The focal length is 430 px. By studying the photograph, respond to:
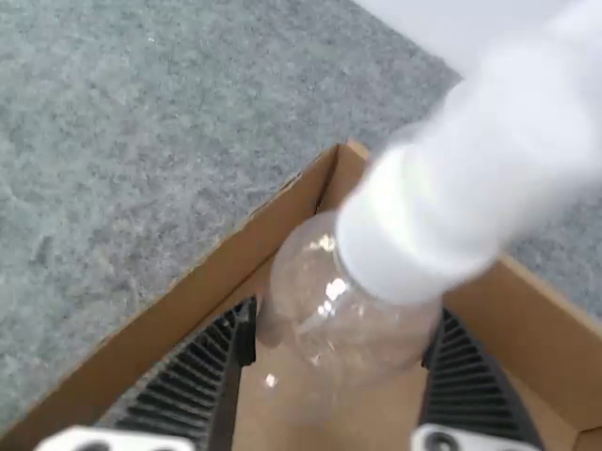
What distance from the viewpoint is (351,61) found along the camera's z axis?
1.143 feet

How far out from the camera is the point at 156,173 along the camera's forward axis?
269 mm

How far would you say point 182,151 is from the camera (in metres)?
0.28

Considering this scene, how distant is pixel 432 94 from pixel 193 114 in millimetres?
193

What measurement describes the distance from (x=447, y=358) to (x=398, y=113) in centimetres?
26.9

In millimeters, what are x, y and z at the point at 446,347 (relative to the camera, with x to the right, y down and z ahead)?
(36, 30, 104)

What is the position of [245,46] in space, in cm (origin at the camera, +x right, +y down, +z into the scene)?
(-3.9, -13.5, 32.5)

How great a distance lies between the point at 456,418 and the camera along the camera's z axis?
8.3cm

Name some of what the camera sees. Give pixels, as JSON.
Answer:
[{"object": "cardboard box", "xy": [180, 319]}]

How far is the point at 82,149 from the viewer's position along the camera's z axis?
0.869ft

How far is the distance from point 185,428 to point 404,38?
0.36 metres

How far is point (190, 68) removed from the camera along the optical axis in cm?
30.6

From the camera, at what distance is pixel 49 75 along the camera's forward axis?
0.28 meters

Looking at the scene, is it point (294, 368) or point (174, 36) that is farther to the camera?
point (174, 36)

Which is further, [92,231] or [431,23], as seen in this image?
[431,23]

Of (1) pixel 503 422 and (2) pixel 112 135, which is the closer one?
(1) pixel 503 422

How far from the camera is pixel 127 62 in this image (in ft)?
0.98

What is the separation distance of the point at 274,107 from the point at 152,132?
0.09 metres
